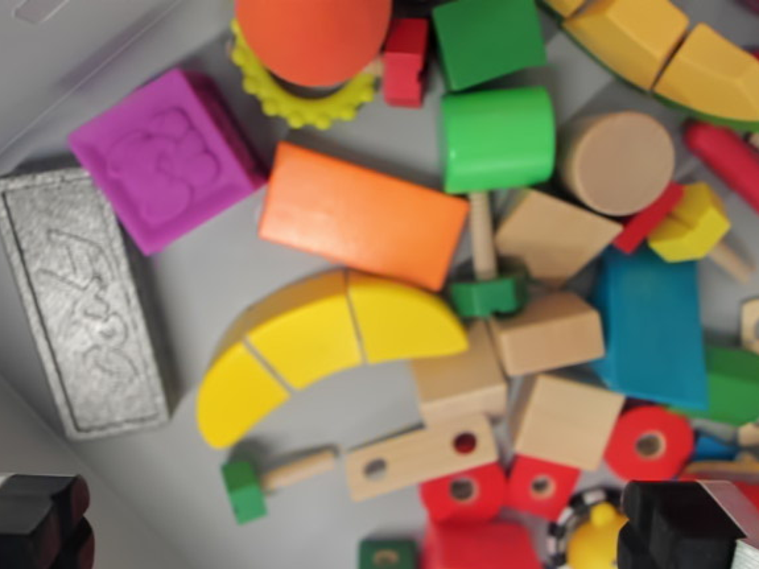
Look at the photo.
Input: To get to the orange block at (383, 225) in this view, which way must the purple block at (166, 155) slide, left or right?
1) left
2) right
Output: 2
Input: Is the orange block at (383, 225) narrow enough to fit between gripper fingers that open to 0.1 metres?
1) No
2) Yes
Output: 2
